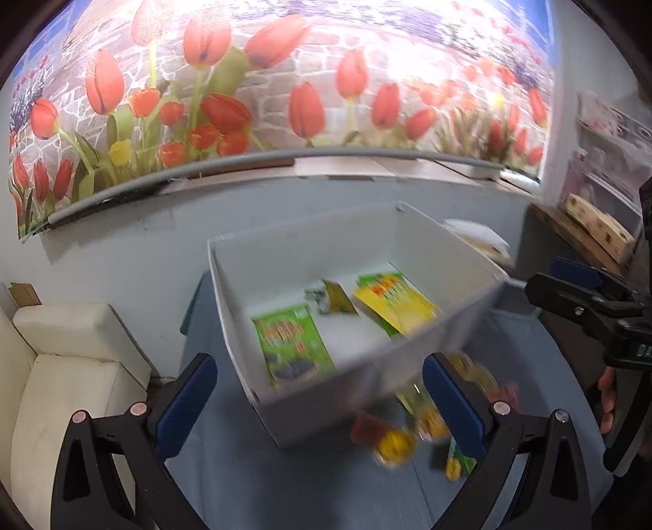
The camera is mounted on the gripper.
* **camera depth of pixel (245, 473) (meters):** 0.18
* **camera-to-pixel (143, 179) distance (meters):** 0.32
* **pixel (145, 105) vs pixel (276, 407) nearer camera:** pixel (276, 407)
